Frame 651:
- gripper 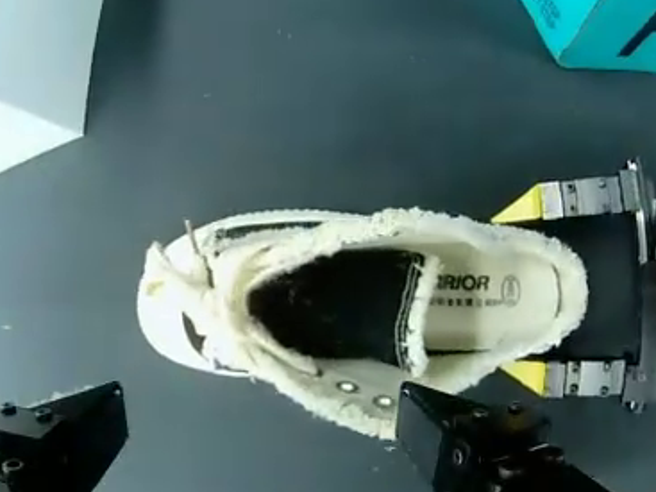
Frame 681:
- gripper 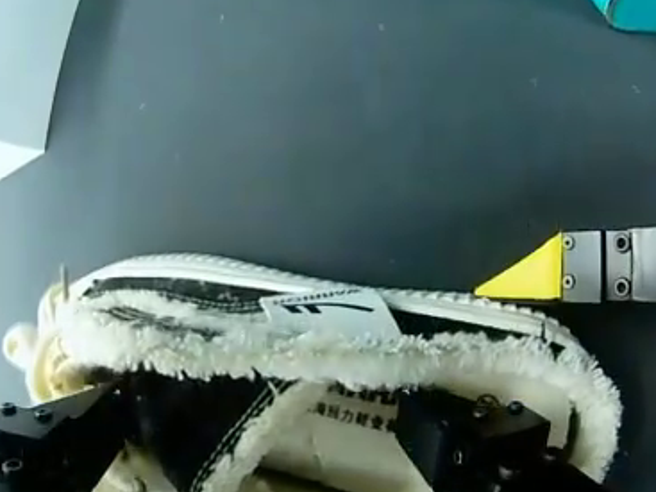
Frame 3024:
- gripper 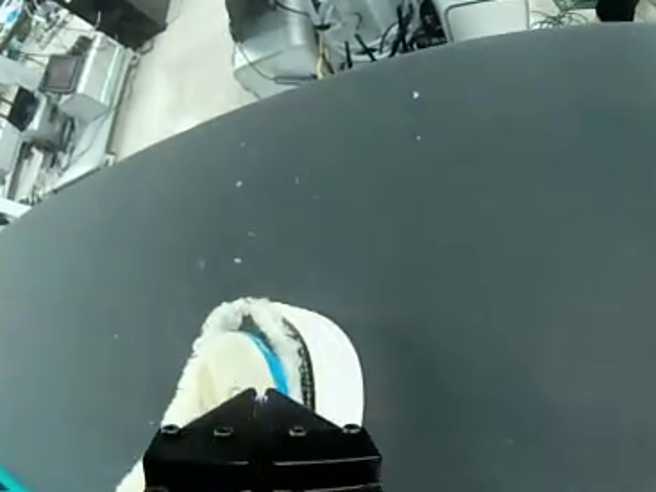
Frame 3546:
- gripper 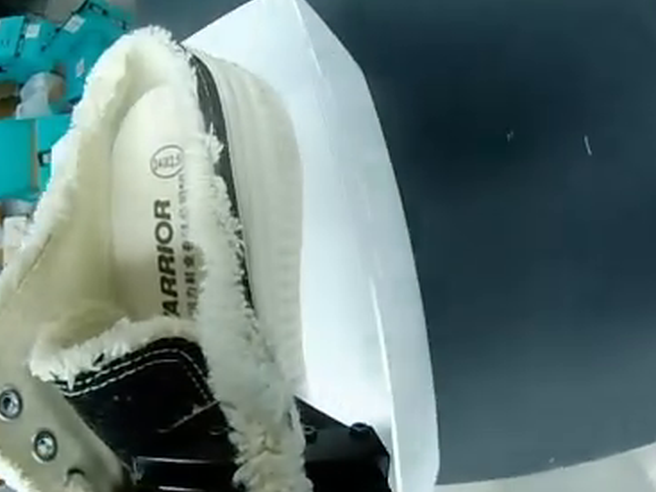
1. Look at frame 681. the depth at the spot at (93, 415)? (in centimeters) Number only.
7.3
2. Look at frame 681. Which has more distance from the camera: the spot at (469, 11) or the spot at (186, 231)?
spot at (186, 231)
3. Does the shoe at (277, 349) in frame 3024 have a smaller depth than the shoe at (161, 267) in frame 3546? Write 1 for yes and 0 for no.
0
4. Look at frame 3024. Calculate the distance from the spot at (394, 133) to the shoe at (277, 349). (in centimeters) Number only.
13.5
